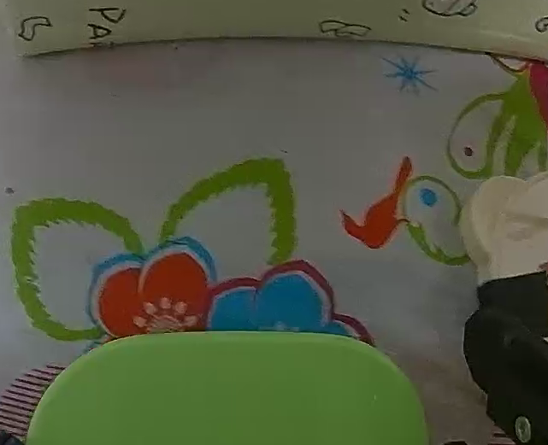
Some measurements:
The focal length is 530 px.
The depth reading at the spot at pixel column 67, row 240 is 5.1 inches.
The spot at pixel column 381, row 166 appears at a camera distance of 5.8 inches.
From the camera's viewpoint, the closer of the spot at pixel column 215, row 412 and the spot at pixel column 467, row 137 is the spot at pixel column 215, row 412.
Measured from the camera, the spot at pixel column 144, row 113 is 5.8 inches away.
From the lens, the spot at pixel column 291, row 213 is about 5.5 inches away.
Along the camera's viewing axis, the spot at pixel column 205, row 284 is 5.1 inches out.
